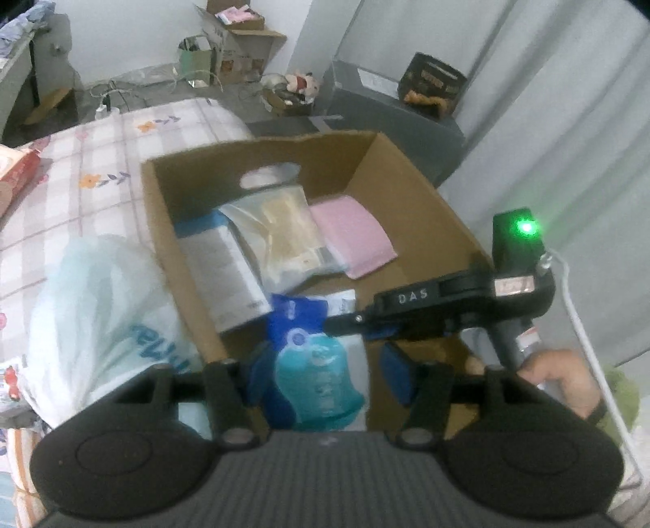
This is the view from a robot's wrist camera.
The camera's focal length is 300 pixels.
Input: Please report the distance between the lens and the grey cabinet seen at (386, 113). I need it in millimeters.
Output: Approximately 900 millimeters
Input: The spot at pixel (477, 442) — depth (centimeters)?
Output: Approximately 5.2 centimeters
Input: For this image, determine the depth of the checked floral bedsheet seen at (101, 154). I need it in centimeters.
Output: Approximately 31.6 centimeters
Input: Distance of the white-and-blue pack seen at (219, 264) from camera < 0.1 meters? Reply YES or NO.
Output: NO
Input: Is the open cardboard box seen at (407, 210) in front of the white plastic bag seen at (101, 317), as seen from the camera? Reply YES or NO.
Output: NO
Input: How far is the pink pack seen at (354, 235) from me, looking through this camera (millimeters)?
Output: Approximately 340 millimeters
